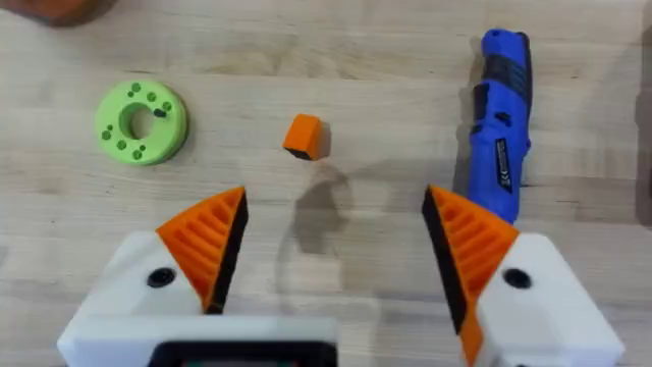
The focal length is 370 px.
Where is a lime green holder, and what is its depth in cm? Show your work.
Pixel: (137, 95)
Edges: (95, 122), (186, 122)
Size in pixels = 186 − 95 = 91 px
Real size ≈ 9.3 cm
Depth = focal length × real size / size in pixels = 370 × 9.3 / 91 = 37.8 cm
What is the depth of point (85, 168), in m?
0.40
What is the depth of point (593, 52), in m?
0.39
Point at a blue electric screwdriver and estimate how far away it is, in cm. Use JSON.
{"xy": [499, 138], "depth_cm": 34.3}
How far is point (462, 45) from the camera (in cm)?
39.1
